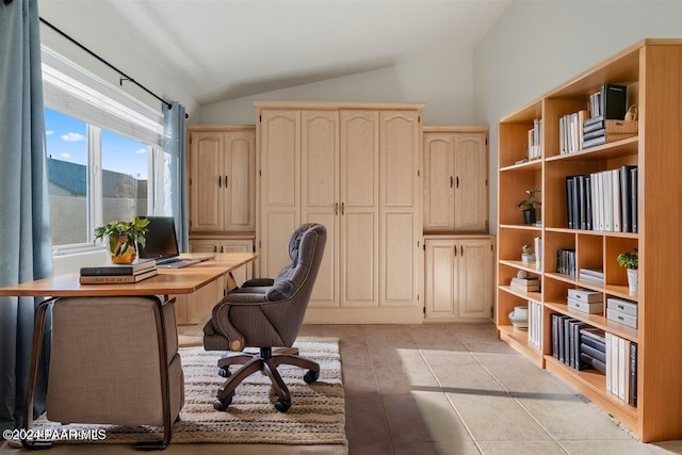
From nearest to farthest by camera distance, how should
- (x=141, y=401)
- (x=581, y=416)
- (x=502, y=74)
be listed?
(x=141, y=401), (x=581, y=416), (x=502, y=74)

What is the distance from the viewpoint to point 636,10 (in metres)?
2.34

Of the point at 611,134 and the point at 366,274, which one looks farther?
the point at 366,274

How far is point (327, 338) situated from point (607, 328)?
84.5 inches

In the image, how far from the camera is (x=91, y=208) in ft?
9.79

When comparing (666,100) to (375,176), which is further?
(375,176)

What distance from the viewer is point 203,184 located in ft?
14.3

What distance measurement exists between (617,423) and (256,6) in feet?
11.3

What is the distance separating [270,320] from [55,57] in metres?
2.00

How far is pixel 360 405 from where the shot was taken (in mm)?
2330

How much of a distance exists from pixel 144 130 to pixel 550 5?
351 centimetres

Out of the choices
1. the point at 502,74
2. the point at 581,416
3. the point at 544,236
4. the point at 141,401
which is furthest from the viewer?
the point at 502,74

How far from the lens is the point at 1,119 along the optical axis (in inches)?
75.2

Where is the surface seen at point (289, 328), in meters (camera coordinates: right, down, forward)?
(-0.29, 0.57, 2.29)

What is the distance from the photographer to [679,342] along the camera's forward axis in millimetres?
1968

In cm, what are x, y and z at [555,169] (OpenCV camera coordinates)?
(149, -40, 285)

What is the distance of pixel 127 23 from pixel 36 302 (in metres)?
2.00

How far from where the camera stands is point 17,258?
196cm

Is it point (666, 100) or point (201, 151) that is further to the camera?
point (201, 151)

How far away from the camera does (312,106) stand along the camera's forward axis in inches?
161

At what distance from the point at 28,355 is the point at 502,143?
3.61 m

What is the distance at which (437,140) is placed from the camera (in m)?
4.33

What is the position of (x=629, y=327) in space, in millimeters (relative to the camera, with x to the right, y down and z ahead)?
(1520, 528, 2158)
